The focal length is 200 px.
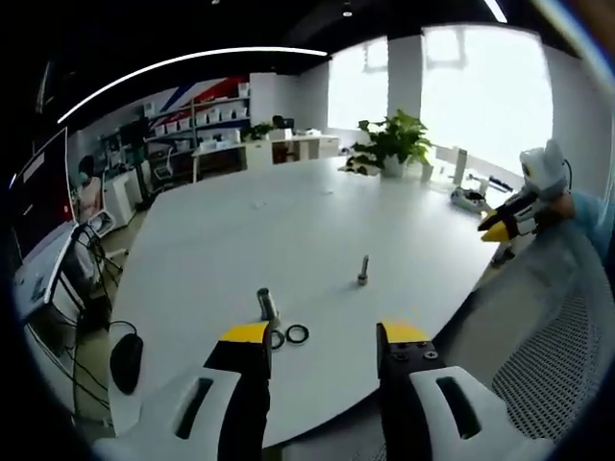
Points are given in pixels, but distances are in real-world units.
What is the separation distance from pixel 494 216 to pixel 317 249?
0.365m

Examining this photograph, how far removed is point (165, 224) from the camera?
0.560m

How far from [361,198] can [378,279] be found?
1.351ft

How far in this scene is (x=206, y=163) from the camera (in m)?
3.958

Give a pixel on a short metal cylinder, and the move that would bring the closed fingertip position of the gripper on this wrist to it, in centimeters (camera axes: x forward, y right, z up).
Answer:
(265, 304), offset (13.6, -7.4, -4.6)

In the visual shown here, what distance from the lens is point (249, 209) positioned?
0.635 meters

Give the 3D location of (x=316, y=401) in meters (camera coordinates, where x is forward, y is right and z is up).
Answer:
(0.184, -0.006, -0.202)

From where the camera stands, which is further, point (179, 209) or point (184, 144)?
point (184, 144)

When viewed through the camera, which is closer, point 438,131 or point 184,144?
point 438,131

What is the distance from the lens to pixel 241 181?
0.918 m

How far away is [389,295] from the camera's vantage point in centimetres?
33.4

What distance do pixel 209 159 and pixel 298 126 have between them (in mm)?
2482

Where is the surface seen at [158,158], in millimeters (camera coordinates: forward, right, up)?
(3426, -3897, 1810)

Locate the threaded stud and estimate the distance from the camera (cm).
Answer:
(363, 270), 34.7 cm

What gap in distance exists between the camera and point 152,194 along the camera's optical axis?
2818mm

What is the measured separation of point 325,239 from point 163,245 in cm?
46.2

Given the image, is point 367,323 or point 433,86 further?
point 433,86

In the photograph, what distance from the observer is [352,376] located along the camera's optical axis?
8.46 inches

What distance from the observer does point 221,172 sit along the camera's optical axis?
382.9 cm
